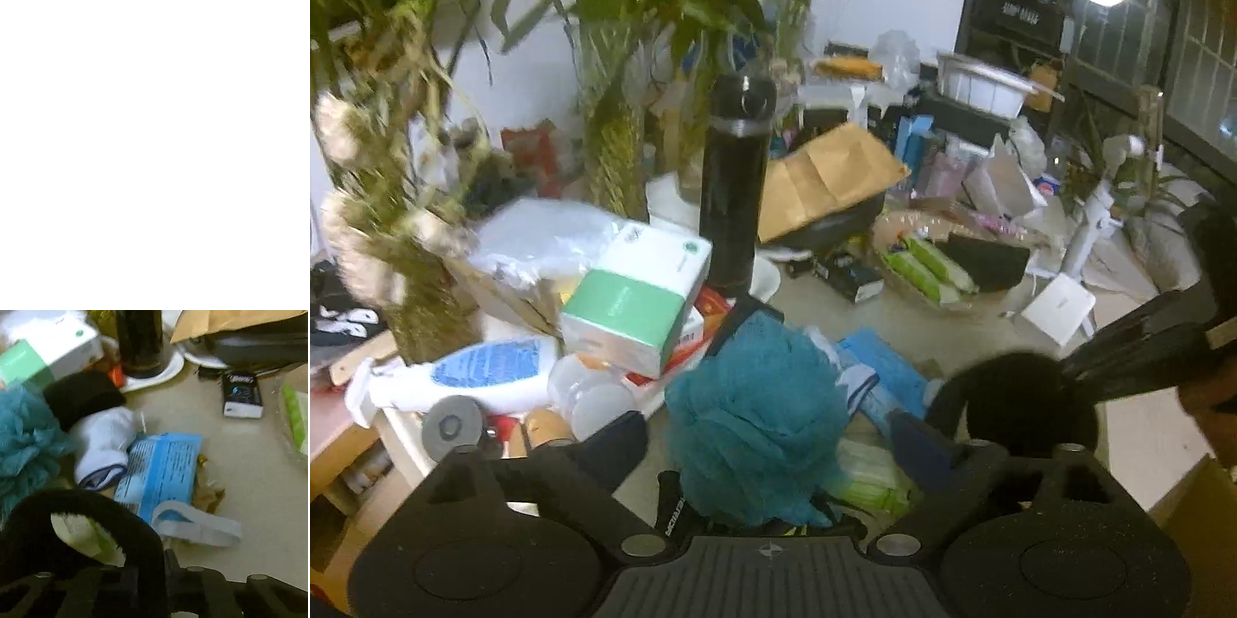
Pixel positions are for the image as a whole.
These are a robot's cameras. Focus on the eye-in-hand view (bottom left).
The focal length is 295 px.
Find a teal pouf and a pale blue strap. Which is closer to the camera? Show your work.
Teal pouf: pixel (6, 449), depth ≈ 21.3 cm
Pale blue strap: pixel (194, 527), depth ≈ 23.9 cm
Comparison: 21.3 < 23.9
Closer to the camera: teal pouf
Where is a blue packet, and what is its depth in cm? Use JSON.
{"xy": [159, 472], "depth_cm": 27.9}
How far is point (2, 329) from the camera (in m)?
0.39
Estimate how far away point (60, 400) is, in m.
0.30
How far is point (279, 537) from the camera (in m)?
0.26
